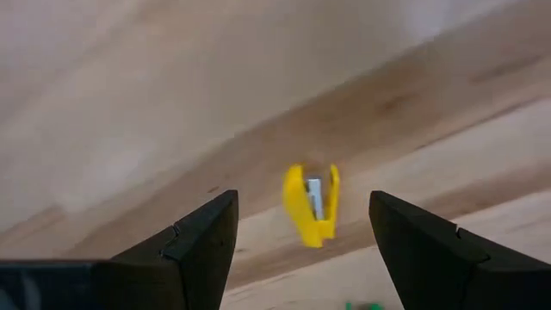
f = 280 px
The estimated depth of the yellow stapler at (312,205) from the camera is 0.14 m.
The estimated depth of point (509,115) from the camera is 0.12 m.
The estimated depth of point (260,146) from the camera is 0.14 m.
The estimated depth of point (407,158) from the camera is 0.14 m.
